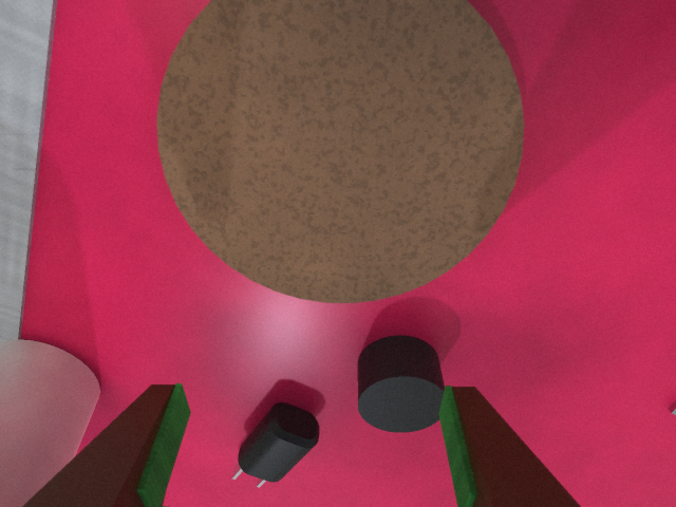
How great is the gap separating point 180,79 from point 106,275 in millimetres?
79

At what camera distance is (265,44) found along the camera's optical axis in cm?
10.9

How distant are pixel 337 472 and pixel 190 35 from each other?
204mm

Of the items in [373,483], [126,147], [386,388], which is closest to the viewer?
[126,147]

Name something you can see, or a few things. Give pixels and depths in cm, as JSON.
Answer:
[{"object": "coaster", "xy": [340, 141], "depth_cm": 12.2}, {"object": "plug", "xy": [277, 444], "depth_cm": 18.1}, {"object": "cap", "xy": [399, 385], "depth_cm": 15.4}]

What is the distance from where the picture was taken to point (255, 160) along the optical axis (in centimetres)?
12.6

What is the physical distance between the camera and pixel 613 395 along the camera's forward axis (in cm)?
18.4

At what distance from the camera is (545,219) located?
13.8cm

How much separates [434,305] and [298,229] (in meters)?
0.06

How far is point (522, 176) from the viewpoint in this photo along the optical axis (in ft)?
0.43

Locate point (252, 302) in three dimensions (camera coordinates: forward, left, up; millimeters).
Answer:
(162, 31, -18)

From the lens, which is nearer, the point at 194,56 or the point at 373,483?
the point at 194,56

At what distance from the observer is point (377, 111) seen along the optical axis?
0.12 meters

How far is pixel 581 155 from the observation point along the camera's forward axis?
0.13m

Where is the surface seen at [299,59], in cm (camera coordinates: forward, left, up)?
(11.0, 1.0, 4.8)

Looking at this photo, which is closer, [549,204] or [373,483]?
[549,204]

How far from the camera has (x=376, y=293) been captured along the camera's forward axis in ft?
0.50

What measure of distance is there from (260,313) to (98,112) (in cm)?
8.3
